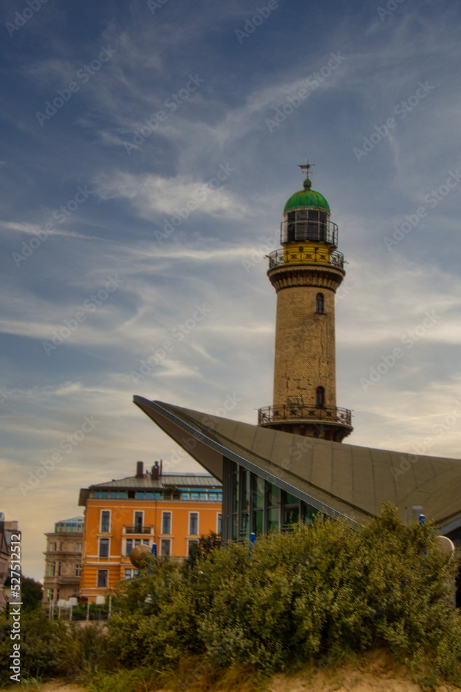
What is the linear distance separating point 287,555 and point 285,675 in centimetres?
257

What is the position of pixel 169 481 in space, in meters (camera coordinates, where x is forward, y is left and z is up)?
(79.69, 6.12, -13.60)

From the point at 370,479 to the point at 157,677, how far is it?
44.0 feet

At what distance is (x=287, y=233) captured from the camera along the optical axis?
4938 centimetres

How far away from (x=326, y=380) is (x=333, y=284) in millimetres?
6241

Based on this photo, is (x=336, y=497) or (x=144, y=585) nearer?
(x=144, y=585)

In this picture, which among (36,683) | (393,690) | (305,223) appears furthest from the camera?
(305,223)

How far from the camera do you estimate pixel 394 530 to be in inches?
774

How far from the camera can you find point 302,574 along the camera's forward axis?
1750 centimetres

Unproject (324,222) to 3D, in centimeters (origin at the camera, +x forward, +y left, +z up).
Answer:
(4953, -588, 772)

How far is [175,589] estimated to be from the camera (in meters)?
20.0

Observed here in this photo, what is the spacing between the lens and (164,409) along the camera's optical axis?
3153 cm

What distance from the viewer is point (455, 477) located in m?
30.0

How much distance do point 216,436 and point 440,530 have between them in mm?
9519

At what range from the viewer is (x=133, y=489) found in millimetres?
74500

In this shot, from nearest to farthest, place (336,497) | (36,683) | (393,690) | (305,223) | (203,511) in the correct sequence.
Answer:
1. (393,690)
2. (36,683)
3. (336,497)
4. (305,223)
5. (203,511)

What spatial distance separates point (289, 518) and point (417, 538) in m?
8.89

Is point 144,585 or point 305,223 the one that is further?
point 305,223

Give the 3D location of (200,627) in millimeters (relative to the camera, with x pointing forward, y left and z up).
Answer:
(18531, 712, -6594)

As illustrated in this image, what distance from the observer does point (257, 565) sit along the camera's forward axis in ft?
60.4

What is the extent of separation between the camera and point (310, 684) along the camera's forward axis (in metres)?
16.4

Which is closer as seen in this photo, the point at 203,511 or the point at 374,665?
the point at 374,665

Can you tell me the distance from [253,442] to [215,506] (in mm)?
43494
